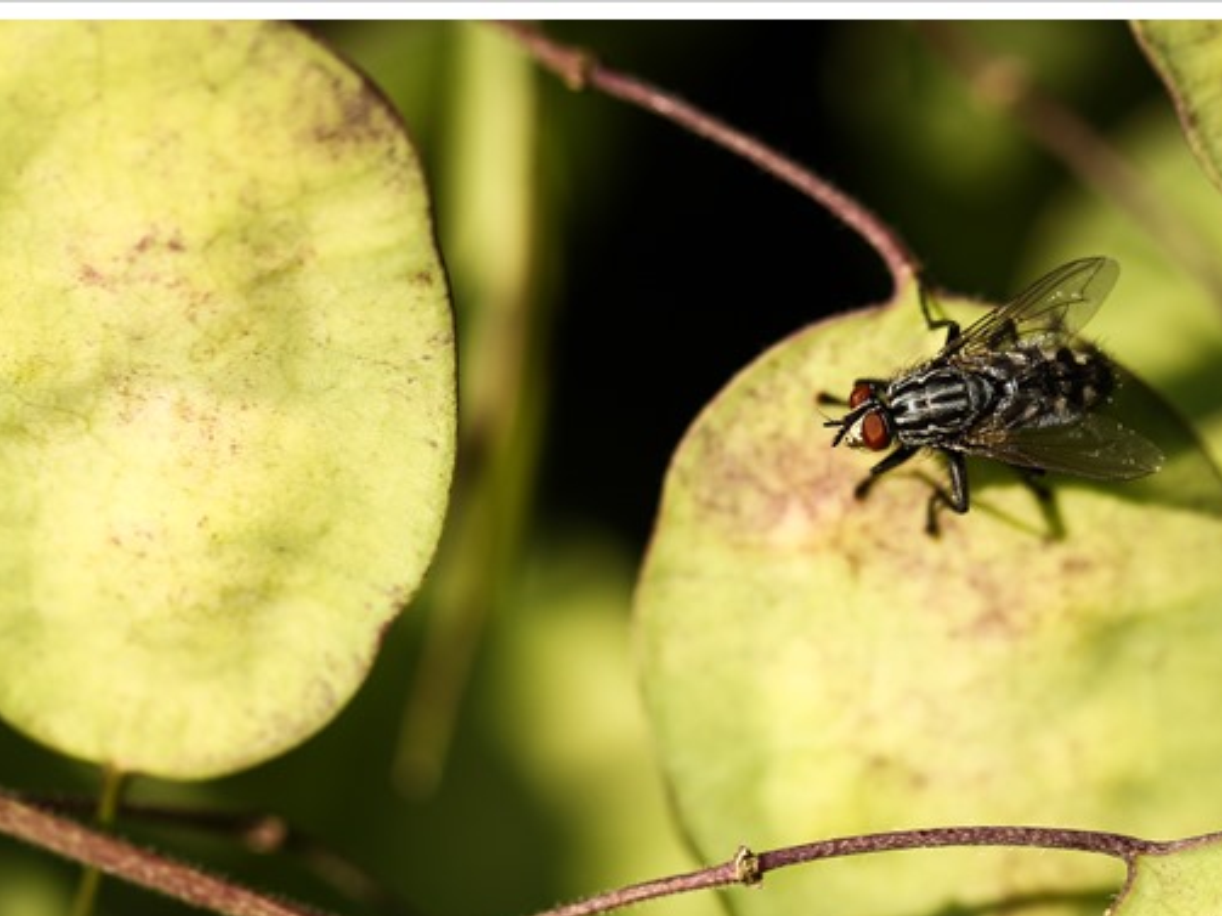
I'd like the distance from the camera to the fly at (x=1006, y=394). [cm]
~11.9 cm
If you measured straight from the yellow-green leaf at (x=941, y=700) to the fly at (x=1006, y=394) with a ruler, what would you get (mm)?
~14 mm
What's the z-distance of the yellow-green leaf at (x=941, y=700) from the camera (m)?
~0.114 m
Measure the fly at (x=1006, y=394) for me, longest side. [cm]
~1.2 cm
